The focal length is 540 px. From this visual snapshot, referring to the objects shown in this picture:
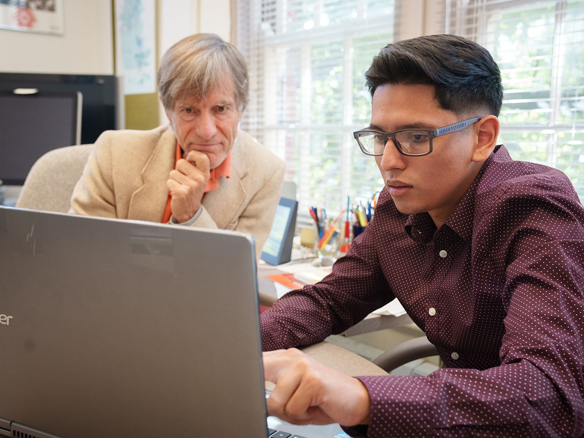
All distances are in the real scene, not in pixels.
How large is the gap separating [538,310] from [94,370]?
0.56 metres

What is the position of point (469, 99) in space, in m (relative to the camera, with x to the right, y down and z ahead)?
(0.33, -0.22, 1.00)

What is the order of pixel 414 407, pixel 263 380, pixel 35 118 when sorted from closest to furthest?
pixel 263 380, pixel 414 407, pixel 35 118

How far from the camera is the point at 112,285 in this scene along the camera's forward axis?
58cm

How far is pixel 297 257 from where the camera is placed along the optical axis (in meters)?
2.19

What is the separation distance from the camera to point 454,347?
1034 millimetres

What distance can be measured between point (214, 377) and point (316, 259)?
1.54 meters

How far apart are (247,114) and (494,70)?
219cm

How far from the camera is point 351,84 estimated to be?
2513 mm

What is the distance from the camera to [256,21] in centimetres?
296

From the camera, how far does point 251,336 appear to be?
52cm

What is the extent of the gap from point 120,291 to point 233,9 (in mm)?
2625

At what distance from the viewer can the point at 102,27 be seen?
3869 millimetres

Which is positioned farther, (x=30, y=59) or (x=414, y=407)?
(x=30, y=59)

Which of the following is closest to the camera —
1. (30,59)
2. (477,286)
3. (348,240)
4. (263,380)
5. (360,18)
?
(263,380)

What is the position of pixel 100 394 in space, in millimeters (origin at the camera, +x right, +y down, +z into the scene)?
(-224, 205, 639)

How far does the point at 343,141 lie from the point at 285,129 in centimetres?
44

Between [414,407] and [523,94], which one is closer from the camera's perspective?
[414,407]

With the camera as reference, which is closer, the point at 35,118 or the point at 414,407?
the point at 414,407

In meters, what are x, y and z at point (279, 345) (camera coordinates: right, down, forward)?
(-0.02, 0.23, 1.01)

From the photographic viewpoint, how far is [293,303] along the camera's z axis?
1.11m

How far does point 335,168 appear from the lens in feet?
8.70

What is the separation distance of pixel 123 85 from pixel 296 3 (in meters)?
1.34
